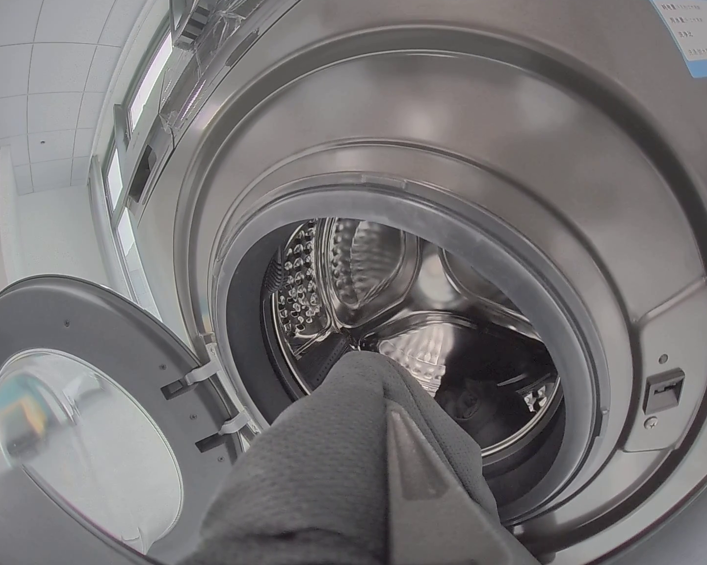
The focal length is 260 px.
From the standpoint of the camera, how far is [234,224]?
0.586 ft

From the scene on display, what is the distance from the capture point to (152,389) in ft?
0.758

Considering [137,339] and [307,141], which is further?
[137,339]

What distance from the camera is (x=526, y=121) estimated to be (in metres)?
0.072

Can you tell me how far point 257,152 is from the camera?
149 millimetres

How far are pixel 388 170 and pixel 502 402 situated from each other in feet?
1.138

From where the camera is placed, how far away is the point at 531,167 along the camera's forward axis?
0.079 m

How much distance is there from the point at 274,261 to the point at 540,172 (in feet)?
0.745

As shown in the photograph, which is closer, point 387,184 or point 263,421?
point 387,184

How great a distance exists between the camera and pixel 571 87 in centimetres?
5.7

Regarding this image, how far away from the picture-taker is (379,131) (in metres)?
0.106

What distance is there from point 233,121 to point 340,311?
0.441m

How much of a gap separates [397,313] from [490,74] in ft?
1.393

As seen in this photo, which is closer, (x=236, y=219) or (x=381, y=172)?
(x=381, y=172)

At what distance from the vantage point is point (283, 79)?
11.4 cm

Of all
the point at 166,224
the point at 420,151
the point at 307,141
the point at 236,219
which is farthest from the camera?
the point at 166,224

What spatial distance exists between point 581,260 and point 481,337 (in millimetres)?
369

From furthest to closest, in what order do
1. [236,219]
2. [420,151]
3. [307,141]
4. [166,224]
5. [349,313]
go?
[349,313], [166,224], [236,219], [307,141], [420,151]

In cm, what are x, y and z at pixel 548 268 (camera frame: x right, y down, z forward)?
(7.7, -0.5, 8.5)

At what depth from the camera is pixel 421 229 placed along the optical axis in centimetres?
10.6

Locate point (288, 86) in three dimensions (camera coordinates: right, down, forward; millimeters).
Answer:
(-38, -109, 117)

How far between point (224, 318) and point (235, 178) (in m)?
0.129

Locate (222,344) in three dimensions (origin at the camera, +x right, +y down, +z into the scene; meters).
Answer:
(-0.134, 0.064, 0.243)
